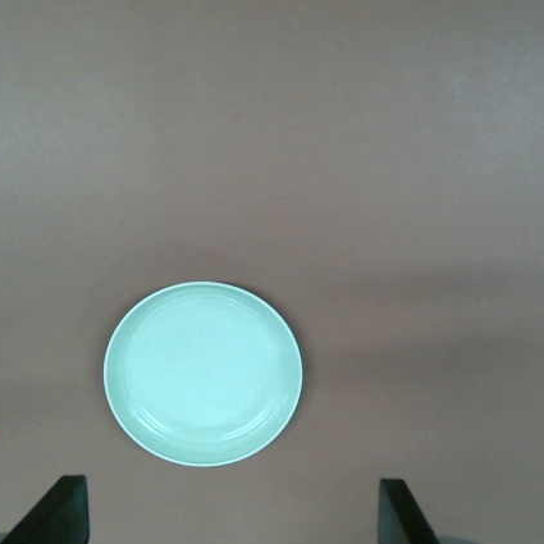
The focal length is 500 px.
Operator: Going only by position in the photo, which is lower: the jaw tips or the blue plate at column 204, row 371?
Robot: The jaw tips.
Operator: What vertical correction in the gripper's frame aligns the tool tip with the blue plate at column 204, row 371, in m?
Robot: 0.047 m down.
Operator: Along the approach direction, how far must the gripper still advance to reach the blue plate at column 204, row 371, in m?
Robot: 0.353 m.
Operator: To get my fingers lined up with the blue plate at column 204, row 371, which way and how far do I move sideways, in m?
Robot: 0.056 m to the left.
